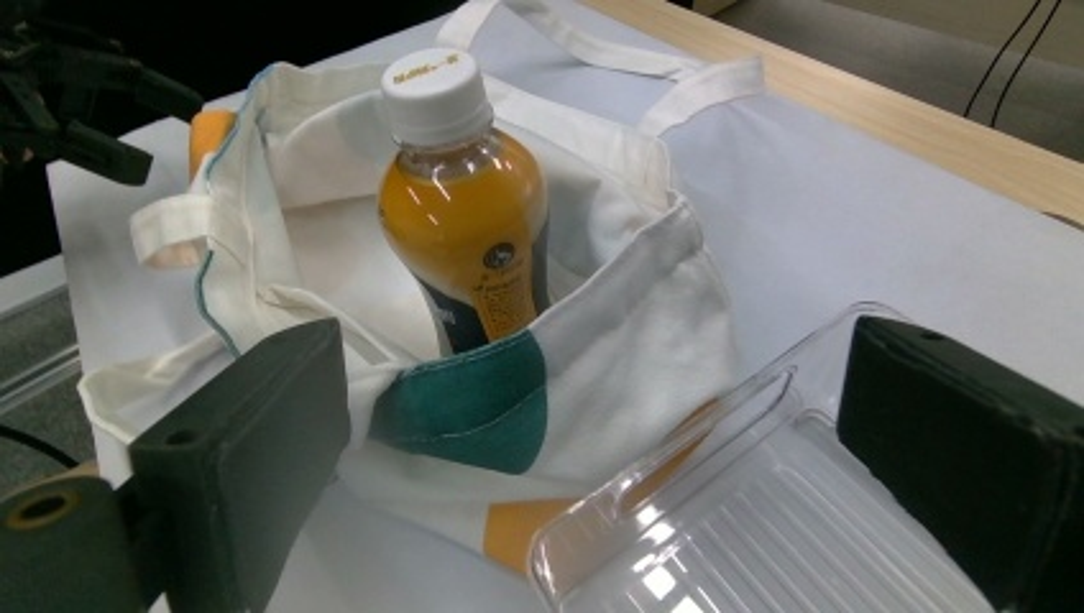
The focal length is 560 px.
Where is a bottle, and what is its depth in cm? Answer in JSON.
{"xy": [464, 210], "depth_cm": 17.3}
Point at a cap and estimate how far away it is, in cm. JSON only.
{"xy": [430, 83], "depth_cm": 15.6}
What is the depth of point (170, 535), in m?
0.060
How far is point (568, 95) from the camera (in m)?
0.457
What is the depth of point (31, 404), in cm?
116.2
